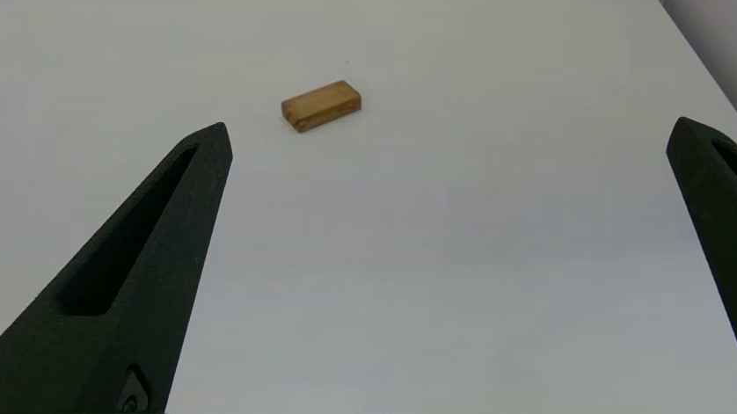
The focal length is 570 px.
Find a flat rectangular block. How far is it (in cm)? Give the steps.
Location: (320, 105)
Endpoints: (285, 119), (358, 92)
Size in pixels = √((358 − 285)² + (119 − 92)²) = 78 px
Physical size ≈ 7.0 cm
Distance from the camera = focal length × physical size ÷ size in pixels = 570 × 7.0 ÷ 78 = 51.2 cm
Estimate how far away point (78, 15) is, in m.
0.633
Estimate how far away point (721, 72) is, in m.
0.580
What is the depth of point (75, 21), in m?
0.622
